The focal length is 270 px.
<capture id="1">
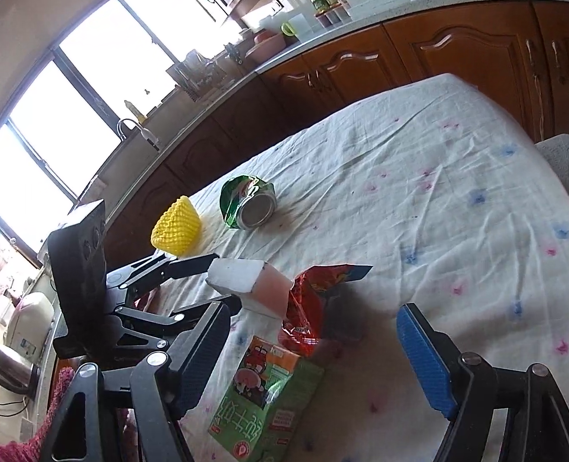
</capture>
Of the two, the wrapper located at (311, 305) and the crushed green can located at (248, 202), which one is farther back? crushed green can
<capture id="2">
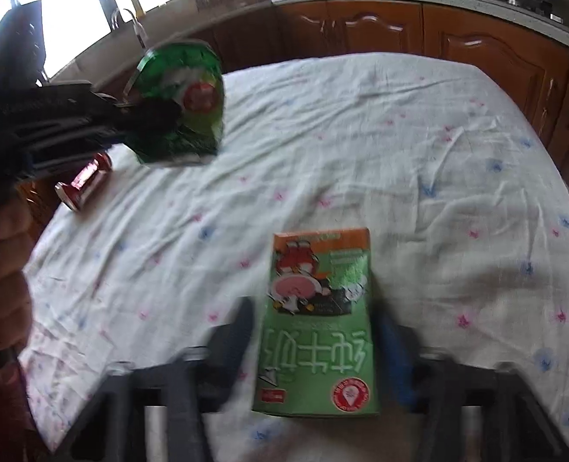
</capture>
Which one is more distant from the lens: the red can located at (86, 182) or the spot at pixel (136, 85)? red can located at (86, 182)
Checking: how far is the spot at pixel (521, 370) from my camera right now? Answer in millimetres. 77
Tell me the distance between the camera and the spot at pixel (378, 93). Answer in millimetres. 257
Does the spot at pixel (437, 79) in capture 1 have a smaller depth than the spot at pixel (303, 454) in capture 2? no
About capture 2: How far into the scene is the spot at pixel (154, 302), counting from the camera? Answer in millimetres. 165
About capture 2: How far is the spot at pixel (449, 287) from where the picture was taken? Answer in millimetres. 118
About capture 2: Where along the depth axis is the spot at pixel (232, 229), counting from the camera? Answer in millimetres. 185
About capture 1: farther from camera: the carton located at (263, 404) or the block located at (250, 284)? block
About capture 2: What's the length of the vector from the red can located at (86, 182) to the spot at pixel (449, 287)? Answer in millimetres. 405
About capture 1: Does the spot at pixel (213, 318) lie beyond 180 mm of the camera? no
